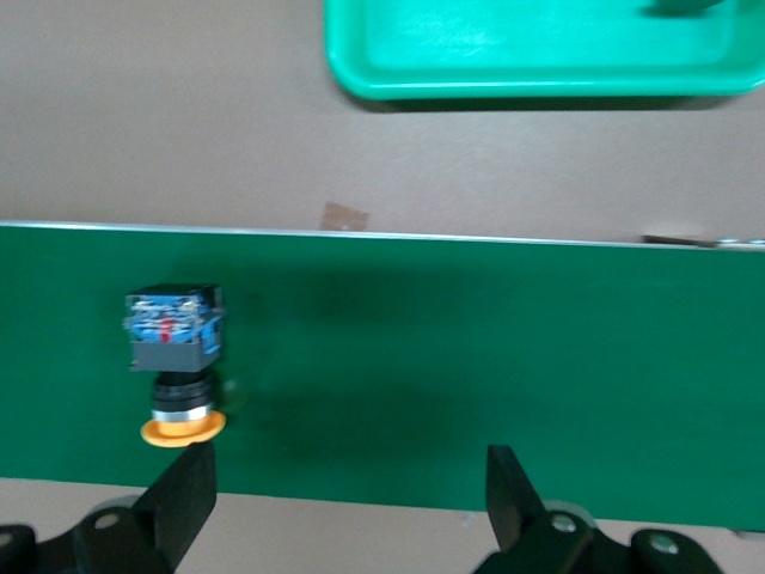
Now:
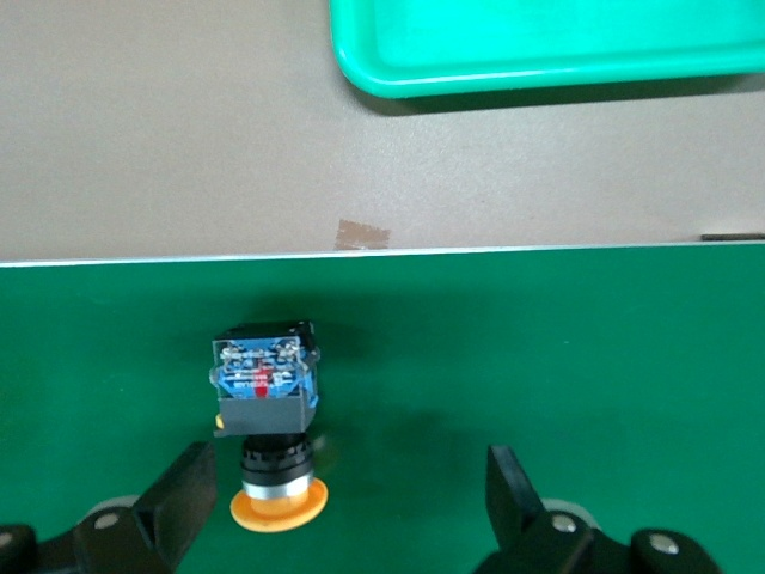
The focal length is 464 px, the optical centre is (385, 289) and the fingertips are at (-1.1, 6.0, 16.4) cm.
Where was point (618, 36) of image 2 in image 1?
[582, 53]
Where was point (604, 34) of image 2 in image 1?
[569, 50]
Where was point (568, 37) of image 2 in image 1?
[537, 51]
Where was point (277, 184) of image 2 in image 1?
[273, 167]
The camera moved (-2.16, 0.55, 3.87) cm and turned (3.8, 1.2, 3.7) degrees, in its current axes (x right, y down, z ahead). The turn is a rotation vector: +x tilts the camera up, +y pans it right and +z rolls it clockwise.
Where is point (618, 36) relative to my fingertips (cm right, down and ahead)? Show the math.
Same point in image 1: (582, 53)
Lens distortion: small
Corrected for the turn = (582, 53) rotated by (-3.8, -1.2, -3.7) degrees = (551, 81)
Parallax in x = 551 − 618 = -67 px
Pixels from centre = 551 − 385 = 166 px
Depth = (focal length × move right − pixels from centre × move ahead) / parallax = (464 × (-2.16) − 166 × 3.87) / (-67) = (-1002.24 − 642.42) / (-67) = -1644.66 / (-67) = 24.5 cm
Right of the camera ≈ 12.5 cm
Down from the camera ≈ -13.5 cm
Offset = (right, down, depth) − fingertips = (12.5, -13.5, 24.5) − (-1.1, 6.0, 16.4) = (13.6, -19.5, 8.1) cm
Between the fingers? no
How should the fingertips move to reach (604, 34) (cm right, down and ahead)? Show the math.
Same point in image 1: (569, 50)
Lens distortion: small
Corrected for the turn = (569, 50) rotated by (-3.8, -1.2, -3.7) degrees = (538, 79)
Parallax in x = 538 − 604 = -66 px
Pixels from centre = 538 − 385 = 153 px
Depth = (focal length × move right − pixels from centre × move ahead) / parallax = (464 × (-2.16) − 153 × 3.87) / (-66) = (-1002.24 − 592.11) / (-66) = -1594.35 / (-66) = 24.2 cm
Right of the camera ≈ 11.5 cm
Down from the camera ≈ -13.5 cm
Offset = (right, down, depth) − fingertips = (11.5, -13.5, 24.2) − (-1.1, 6.0, 16.4) = (12.6, -19.5, 7.8) cm
Between the fingers? no
